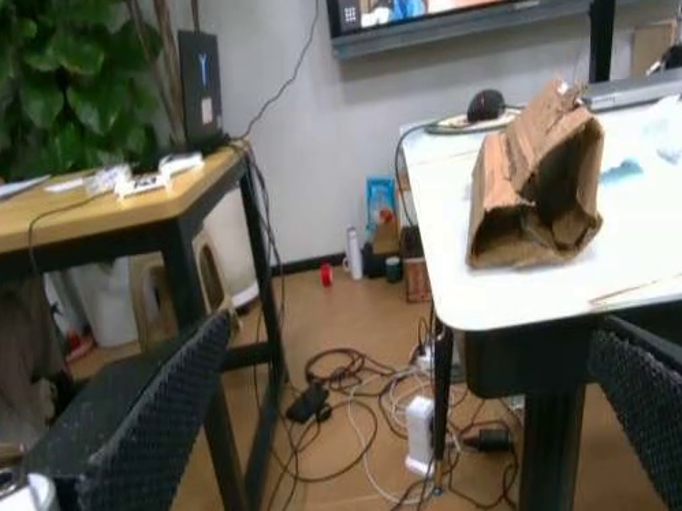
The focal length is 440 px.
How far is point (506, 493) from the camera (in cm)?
120.1
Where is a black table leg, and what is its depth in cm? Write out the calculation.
Position in the image: (551, 442)
Edge pixels: (519, 499), (573, 504)
Span in the image = √((573 - 519)² + (504 - 499)²) = 54 px
Actual span ≈ 4.4 cm
Distance = focal length × actual span / span in the image = 440 × 4.4 / 54 = 35.9 cm
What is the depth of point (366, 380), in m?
1.716
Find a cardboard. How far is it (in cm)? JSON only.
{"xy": [536, 216], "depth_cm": 31.4}
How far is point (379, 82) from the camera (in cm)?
241.5
